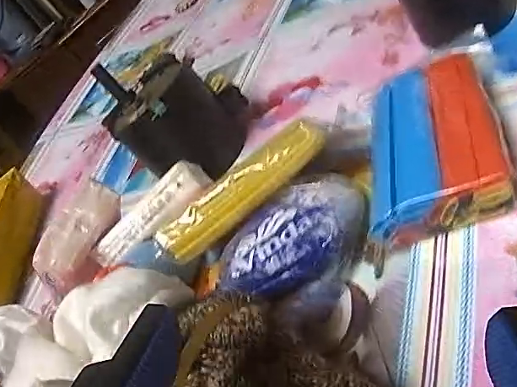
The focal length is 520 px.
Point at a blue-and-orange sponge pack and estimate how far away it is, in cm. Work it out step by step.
Pixel: (439, 153)
Edge pixels: (372, 169), (499, 126)
Size in the image = √((499 - 372)² + (169 - 126)²) = 134 px
Real size ≈ 5.2 cm
Depth = focal length · real size / size in the image = 520 · 5.2 / 134 = 20.2 cm
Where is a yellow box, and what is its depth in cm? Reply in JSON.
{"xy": [3, 214], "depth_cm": 36.8}
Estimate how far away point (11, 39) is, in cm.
156.4
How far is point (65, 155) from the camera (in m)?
0.497
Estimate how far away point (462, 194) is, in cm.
17.1
